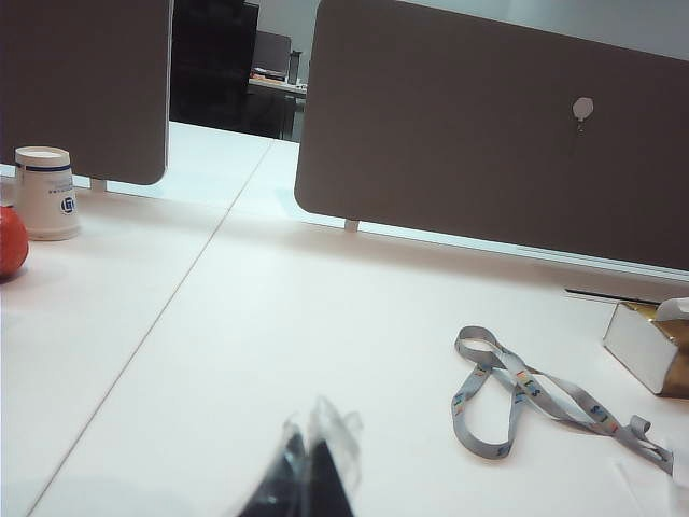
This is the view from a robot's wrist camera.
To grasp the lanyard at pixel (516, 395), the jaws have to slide right.
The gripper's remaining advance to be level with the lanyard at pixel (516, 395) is 26.8 cm.
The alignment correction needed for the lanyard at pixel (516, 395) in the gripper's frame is 15.5 cm right and 24.6 cm down.
